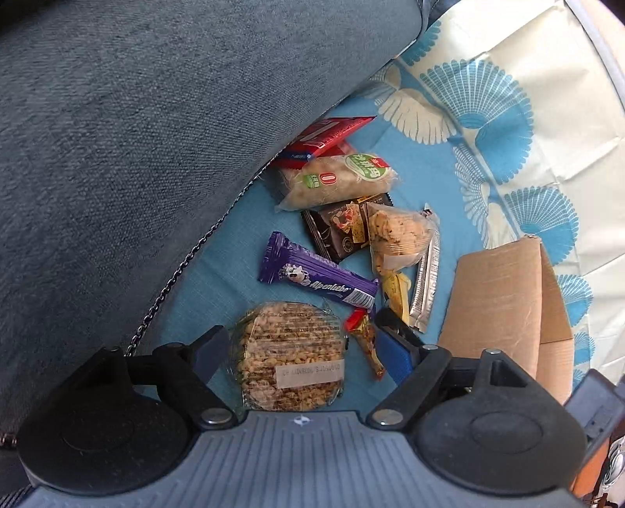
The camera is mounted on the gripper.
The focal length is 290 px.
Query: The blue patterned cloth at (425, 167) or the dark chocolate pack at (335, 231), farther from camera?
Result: blue patterned cloth
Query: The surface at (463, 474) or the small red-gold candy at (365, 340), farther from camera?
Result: small red-gold candy at (365, 340)
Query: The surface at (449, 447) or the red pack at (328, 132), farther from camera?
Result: red pack at (328, 132)
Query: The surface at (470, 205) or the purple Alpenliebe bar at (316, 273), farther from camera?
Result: surface at (470, 205)
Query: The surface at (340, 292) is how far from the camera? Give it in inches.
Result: 9.4
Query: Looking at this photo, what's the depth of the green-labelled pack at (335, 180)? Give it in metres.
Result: 0.244
